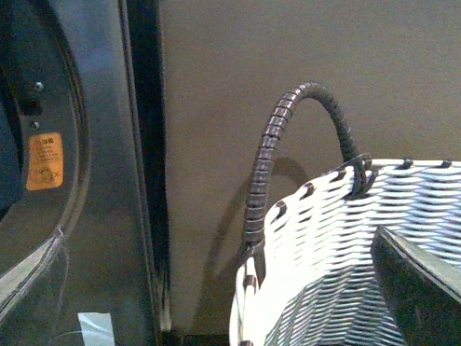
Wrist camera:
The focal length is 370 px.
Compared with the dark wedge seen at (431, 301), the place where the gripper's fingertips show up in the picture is higher.
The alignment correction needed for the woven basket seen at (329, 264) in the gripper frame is 13 centimetres right and 20 centimetres down.
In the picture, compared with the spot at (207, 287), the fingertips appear higher.
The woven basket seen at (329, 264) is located 30 centimetres from the end effector's fingertips.
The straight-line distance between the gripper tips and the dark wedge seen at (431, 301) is 5 centimetres.
